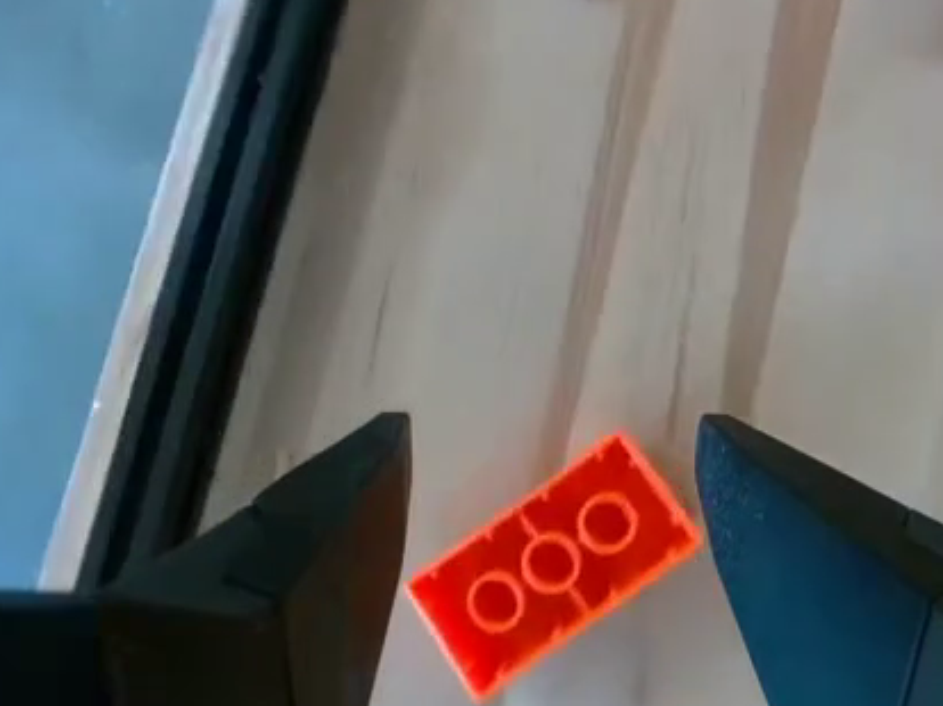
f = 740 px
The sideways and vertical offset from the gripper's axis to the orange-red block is 1.2 cm to the right and 4.8 cm down.
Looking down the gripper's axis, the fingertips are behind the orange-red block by 4.7 cm.
